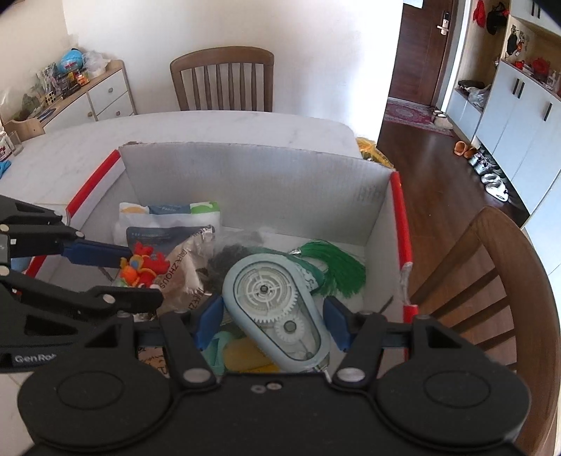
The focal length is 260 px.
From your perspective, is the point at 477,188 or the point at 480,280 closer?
the point at 480,280

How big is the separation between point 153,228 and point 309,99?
3.587 feet

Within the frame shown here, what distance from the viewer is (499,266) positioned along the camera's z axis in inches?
11.43

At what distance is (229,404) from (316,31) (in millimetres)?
1183

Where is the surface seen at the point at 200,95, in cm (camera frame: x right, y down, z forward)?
(-33.9, -65.8, 102.2)

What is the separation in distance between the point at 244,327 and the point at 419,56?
2.97m

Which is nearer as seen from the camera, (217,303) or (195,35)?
(217,303)

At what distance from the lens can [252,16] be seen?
77.2cm

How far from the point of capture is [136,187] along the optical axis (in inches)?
10.55

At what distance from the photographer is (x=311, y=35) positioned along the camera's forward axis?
0.83 metres

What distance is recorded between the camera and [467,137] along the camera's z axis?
1810 mm

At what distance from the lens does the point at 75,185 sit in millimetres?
367

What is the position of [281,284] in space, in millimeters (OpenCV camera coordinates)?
(3, 24, 140)

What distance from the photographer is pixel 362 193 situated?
223 millimetres

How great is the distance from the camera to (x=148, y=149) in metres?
0.23

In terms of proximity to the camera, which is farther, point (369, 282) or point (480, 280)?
point (480, 280)

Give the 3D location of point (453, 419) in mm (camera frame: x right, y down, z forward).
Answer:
(37, 37, 35)

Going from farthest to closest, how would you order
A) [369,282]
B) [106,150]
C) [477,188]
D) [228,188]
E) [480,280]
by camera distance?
[477,188], [106,150], [480,280], [228,188], [369,282]

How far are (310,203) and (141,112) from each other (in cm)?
135.0

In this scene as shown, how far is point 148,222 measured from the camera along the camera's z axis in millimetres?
227

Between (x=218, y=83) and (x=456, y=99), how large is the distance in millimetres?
2338

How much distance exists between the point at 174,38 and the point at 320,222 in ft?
3.85

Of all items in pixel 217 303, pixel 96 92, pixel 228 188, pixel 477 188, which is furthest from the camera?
pixel 477 188
